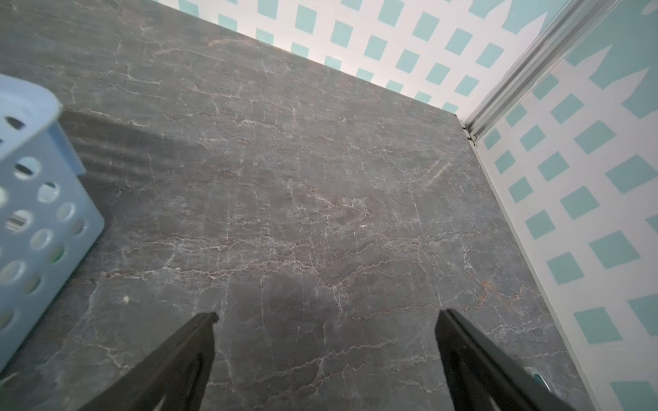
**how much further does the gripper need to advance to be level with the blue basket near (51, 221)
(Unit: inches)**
1.0 in

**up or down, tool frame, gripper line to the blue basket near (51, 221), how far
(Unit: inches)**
1.3 in up

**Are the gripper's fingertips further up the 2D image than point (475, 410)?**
yes

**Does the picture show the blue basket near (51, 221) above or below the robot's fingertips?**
above

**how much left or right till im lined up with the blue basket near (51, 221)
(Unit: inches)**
4.9 in left

